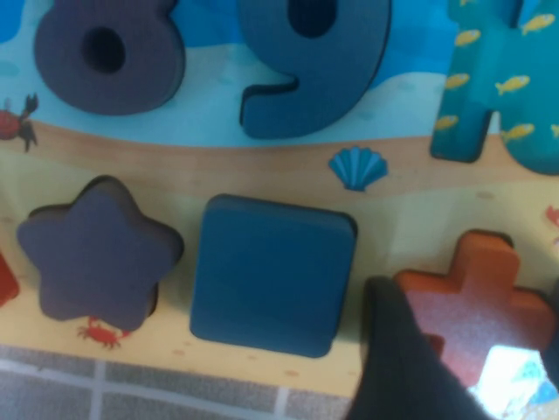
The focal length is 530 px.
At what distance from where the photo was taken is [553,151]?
0.11 metres

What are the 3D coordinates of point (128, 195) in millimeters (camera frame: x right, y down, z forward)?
(-31, -4, 116)

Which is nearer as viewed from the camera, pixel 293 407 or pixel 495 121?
pixel 495 121

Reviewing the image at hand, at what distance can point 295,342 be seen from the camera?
11.9 cm

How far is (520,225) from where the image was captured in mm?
116

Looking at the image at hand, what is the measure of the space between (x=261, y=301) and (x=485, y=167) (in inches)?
2.20

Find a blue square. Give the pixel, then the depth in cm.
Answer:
[272, 276], 11.4 cm

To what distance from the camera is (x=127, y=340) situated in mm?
130

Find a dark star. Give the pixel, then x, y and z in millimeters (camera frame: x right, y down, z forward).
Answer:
[97,254], at (-38, 8, 115)

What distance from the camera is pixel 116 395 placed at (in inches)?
5.58

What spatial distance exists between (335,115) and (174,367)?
73 millimetres

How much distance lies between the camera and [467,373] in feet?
0.40

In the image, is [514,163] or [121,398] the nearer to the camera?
[514,163]

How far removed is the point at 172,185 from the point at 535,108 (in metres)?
0.08

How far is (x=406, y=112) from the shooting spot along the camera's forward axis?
0.361 feet

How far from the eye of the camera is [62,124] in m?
0.11

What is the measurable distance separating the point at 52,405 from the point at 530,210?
0.426 ft

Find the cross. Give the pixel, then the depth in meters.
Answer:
(476, 289), 0.115 meters

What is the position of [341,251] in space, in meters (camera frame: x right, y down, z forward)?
(0.015, 0.008, 0.112)
